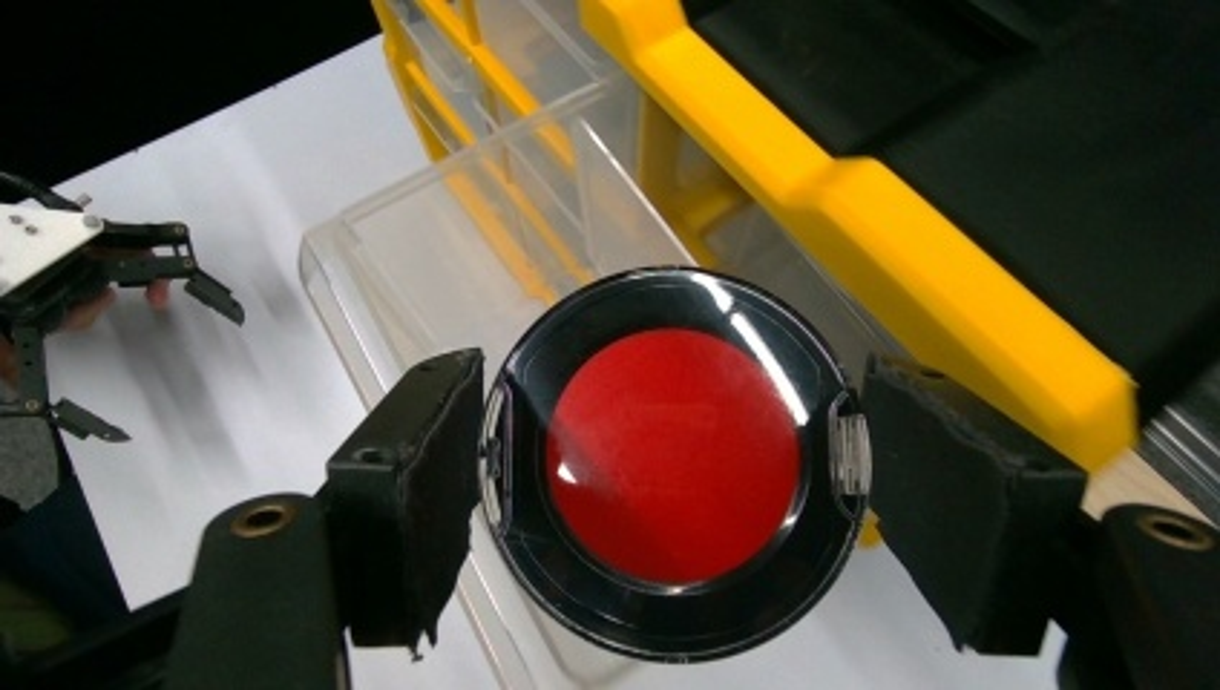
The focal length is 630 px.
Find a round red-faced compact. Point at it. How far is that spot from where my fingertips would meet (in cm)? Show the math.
Where the fingertips would meet: at (658, 381), depth ~ 11.2 cm
Round red-faced compact: at (674, 478), depth ~ 8.4 cm
Forward = object depth - fingertip depth = 8.4 - 11.2 = -2.8 cm
Right of the fingertips ~ 0.0 cm
Down from the fingertips ~ 1.1 cm
Total distance = sqrt(forward**2 + right**2 + down**2) = sqrt((-2.8)**2 + 0.0**2 + 1.1**2) = 3.0 cm
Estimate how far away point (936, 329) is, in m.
0.11
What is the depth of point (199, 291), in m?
0.40
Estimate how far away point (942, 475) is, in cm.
7.2
